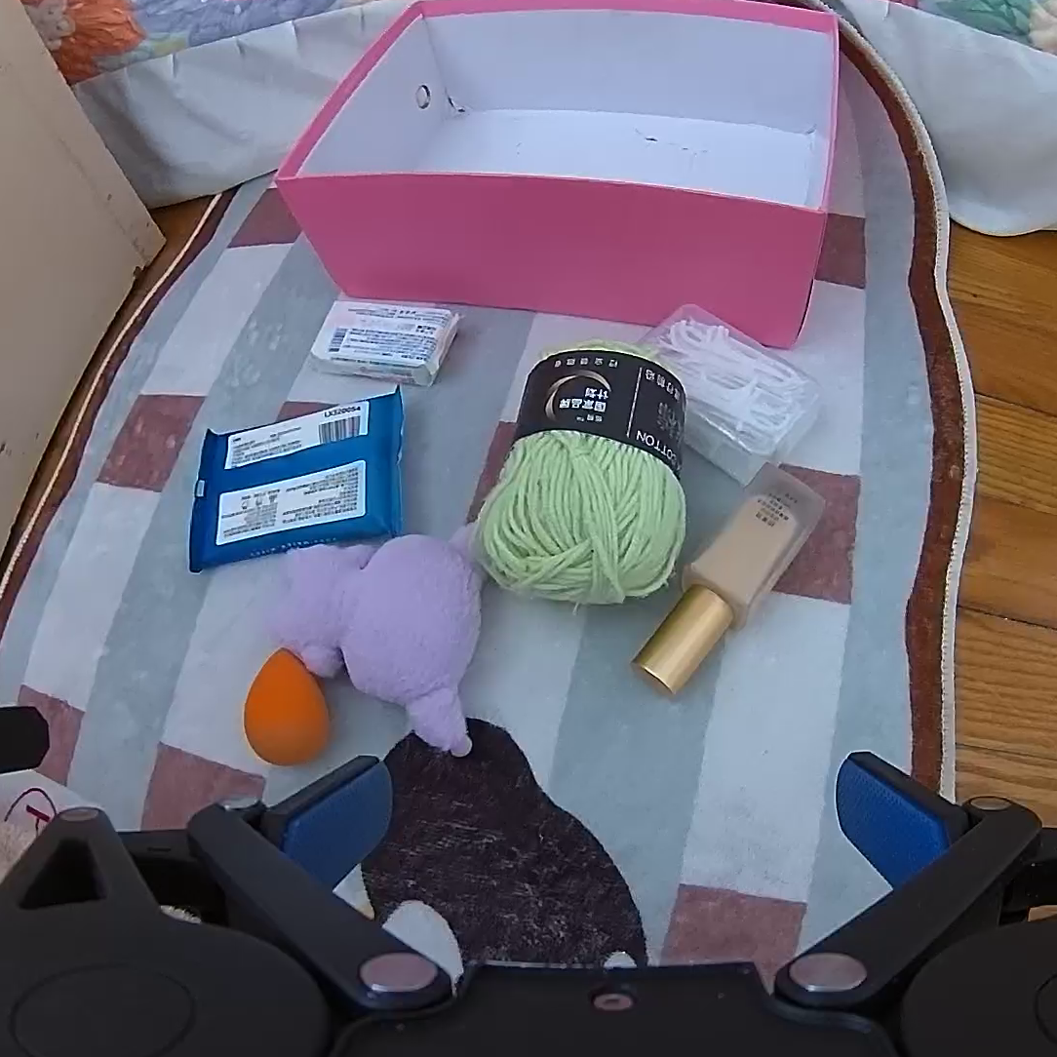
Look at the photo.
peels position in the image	Peels not visible.
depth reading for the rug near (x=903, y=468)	0.350 m.
